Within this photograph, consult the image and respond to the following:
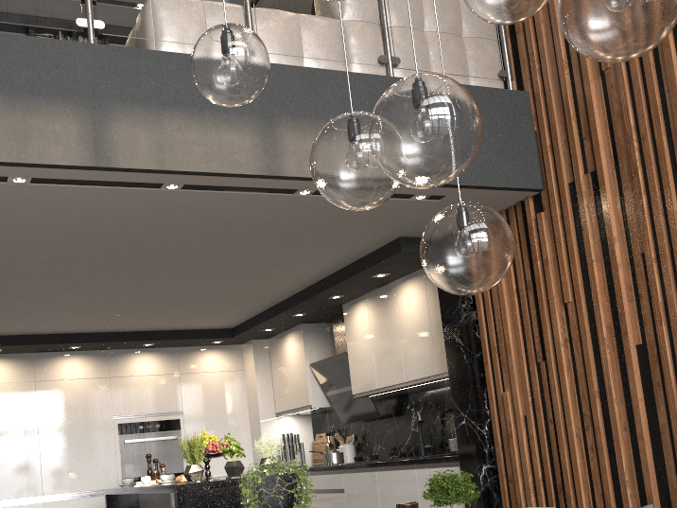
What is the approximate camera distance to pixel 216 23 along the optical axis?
439cm

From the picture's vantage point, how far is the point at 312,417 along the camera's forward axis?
28.8 feet

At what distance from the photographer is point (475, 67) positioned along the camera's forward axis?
5125 mm

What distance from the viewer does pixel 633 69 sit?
4.47 meters

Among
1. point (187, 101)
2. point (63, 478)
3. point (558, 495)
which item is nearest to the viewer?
point (187, 101)

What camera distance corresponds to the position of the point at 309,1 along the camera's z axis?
4.69 meters

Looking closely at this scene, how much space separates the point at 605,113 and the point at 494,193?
0.72 m

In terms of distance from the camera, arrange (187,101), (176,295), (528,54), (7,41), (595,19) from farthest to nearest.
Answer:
1. (176,295)
2. (528,54)
3. (187,101)
4. (7,41)
5. (595,19)

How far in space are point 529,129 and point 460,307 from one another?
3.93 feet

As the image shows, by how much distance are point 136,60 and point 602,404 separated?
301 centimetres

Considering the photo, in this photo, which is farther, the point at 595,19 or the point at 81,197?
the point at 81,197

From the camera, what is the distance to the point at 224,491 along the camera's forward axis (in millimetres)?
5249

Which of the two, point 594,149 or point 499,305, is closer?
point 594,149

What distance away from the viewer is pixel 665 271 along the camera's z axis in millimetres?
4227

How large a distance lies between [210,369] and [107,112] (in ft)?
17.0

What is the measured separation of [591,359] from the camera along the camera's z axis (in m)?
4.62

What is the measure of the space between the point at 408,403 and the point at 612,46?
5638 mm

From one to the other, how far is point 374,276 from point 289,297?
1155 mm

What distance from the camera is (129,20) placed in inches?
164

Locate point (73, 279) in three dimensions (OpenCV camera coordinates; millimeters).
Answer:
(-1862, 174, 5734)

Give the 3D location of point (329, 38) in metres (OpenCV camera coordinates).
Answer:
(-0.06, -1.15, 4.69)

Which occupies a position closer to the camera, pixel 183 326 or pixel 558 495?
pixel 558 495

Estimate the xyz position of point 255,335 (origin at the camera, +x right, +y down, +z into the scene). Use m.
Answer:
(-0.85, 0.83, 8.46)
